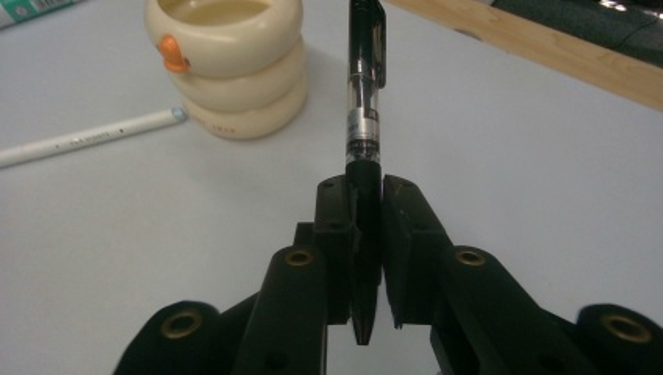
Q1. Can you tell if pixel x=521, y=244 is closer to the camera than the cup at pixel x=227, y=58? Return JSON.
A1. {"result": false}

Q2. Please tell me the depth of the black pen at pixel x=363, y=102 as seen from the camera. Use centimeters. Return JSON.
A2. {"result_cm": 11.9}

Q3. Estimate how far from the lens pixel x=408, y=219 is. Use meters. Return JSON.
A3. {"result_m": 0.081}

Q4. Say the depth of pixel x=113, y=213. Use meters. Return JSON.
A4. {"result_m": 0.244}

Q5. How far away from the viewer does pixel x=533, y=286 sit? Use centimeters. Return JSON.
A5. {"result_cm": 22.5}

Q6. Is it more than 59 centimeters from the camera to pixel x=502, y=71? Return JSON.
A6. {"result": false}

